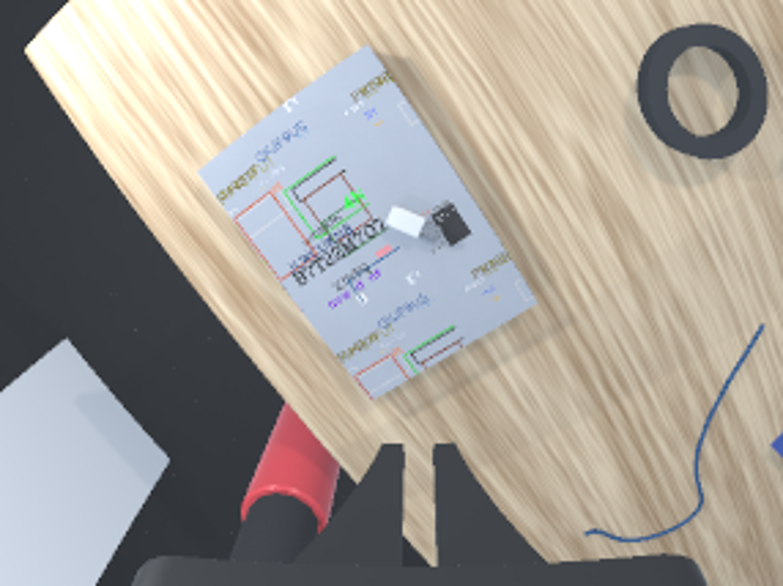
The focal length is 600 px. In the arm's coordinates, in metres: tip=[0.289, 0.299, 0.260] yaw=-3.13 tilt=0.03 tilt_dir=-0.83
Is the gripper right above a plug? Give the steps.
Plug: pixel (412, 223)
Spot straight below the gripper: (425, 230)
Error right in the image ~ -0.010 m
Error up in the image ~ 0.005 m
Image right, in the arm's axes = (cos(yaw), sin(yaw)) = (cos(-3.13), sin(-3.13)) = (-1.000, -0.012)
Image up, in the arm's axes = (-sin(yaw), cos(yaw)) = (0.012, -1.000)
Move = error right * image right + error up * image up = -0.010 * (-1.000, -0.012) + 0.005 * (0.012, -1.000) = (0.010, -0.005) m
Goal = tip + move = (0.289, 0.299) + (0.010, -0.005) = (0.299, 0.294) m
Length of the move = sqrt(0.010**2 + (-0.005)**2) = 0.011 m
Lined up (within 0.02 m)? 0.011 < 0.02, so yes
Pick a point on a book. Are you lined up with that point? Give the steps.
Book: pixel (340, 236)
Spot straight below the gripper: (425, 230)
Error right in the image ~ -0.066 m
Error up in the image ~ -0.007 m
Image right, in the arm's axes = (cos(yaw), sin(yaw)) = (cos(-3.13), sin(-3.13)) = (-1.000, -0.012)
Image up, in the arm's axes = (-sin(yaw), cos(yaw)) = (0.012, -1.000)
Move = error right * image right + error up * image up = -0.066 * (-1.000, -0.012) + (-0.007) * (0.012, -1.000) = (0.066, 0.008) m
Goal = tip + move = (0.289, 0.299) + (0.066, 0.008) = (0.355, 0.307) m
Length of the move = sqrt(0.066**2 + 0.008**2) = 0.066 m
Lined up (within 0.02 m)? 0.066 >= 0.02, so no
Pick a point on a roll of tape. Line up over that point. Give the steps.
Roll of tape: pixel (746, 91)
Spot straight below the gripper: (425, 230)
Error right in the image ~ 0.261 m
Error up in the image ~ 0.123 m
Image right, in the arm's axes = (cos(yaw), sin(yaw)) = (cos(-3.13), sin(-3.13)) = (-1.000, -0.012)
Image up, in the arm's axes = (-sin(yaw), cos(yaw)) = (0.012, -1.000)
Move = error right * image right + error up * image up = 0.261 * (-1.000, -0.012) + 0.123 * (0.012, -1.000) = (-0.260, -0.126) m
Goal = tip + move = (0.289, 0.299) + (-0.260, -0.126) = (0.029, 0.173) m
Length of the move = sqrt((-0.260)**2 + (-0.126)**2) = 0.289 m
Already lined up (within 0.02 m)? 0.289 >= 0.02, so no
